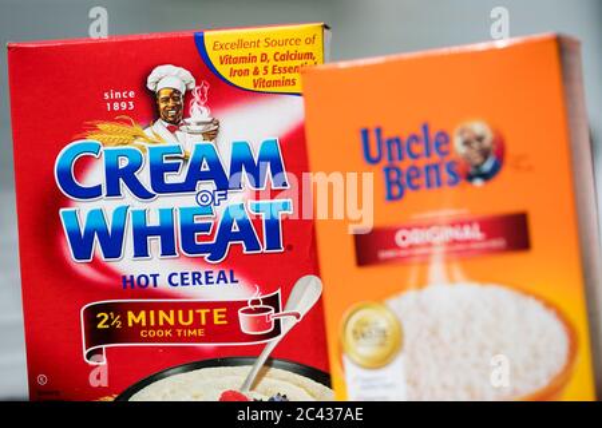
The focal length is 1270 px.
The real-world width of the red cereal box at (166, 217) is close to 0.137 m.
